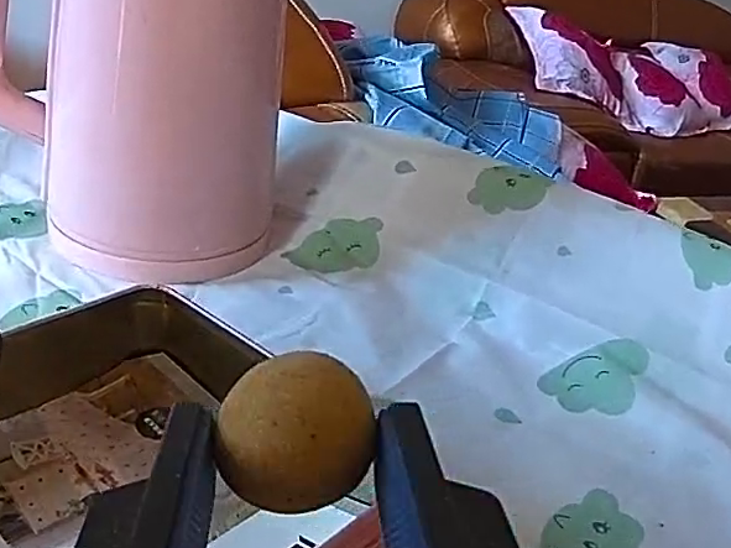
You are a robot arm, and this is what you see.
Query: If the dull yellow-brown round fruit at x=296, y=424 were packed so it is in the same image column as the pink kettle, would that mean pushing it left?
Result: yes
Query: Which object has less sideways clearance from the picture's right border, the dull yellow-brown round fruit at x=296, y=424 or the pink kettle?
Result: the dull yellow-brown round fruit
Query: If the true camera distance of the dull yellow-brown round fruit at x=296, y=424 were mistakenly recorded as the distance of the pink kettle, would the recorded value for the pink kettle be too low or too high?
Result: too low
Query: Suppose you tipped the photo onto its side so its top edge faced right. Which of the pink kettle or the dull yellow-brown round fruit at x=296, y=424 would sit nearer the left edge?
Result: the dull yellow-brown round fruit
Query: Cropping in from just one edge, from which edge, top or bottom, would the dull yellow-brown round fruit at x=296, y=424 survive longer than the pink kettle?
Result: top
